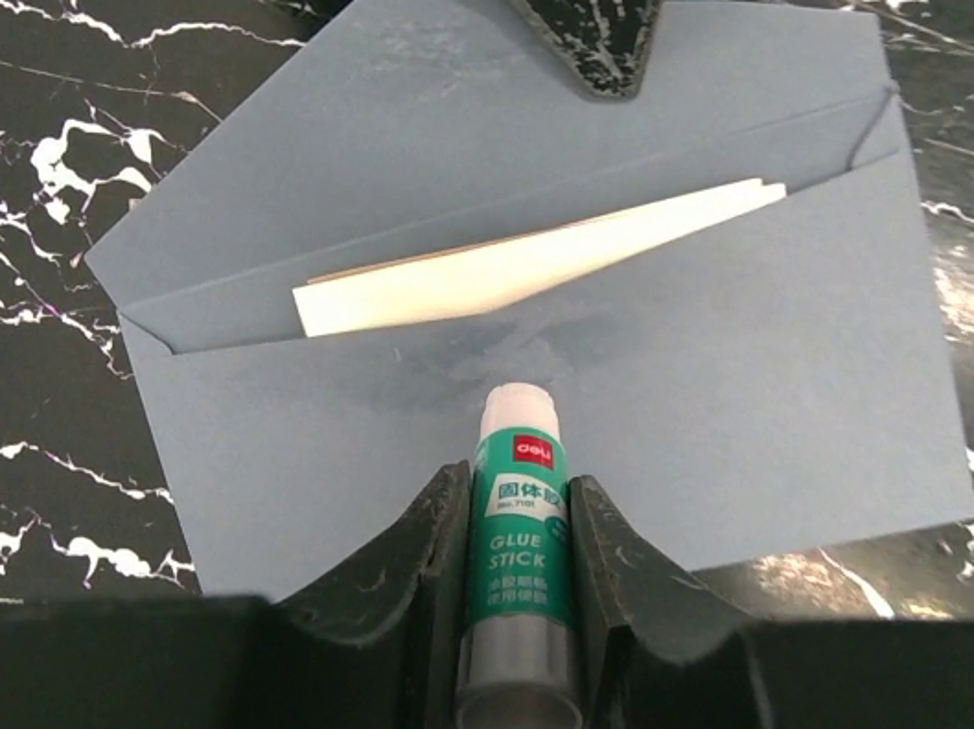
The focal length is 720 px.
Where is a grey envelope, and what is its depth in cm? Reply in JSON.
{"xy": [748, 376], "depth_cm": 18.6}
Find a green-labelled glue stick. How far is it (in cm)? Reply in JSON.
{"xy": [520, 659], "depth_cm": 9.8}
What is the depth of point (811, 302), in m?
0.18
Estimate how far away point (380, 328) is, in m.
0.20
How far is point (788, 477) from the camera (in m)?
0.19
